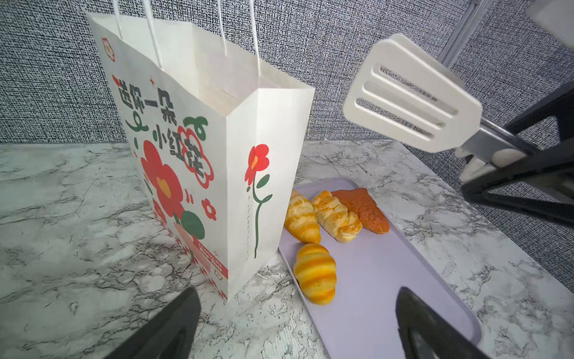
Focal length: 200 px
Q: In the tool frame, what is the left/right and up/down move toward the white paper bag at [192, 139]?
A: left 8cm, then up 5cm
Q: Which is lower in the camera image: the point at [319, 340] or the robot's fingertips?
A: the point at [319, 340]
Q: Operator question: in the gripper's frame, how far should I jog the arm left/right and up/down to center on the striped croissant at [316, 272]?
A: right 3cm, then down 16cm
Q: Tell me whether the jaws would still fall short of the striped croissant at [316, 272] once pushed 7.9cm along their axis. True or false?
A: true
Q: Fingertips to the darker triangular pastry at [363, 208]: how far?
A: 36cm
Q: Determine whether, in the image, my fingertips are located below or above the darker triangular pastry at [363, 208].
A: below
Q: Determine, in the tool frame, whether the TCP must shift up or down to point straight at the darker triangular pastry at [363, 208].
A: down
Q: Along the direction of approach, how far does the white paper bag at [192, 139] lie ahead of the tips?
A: 9cm
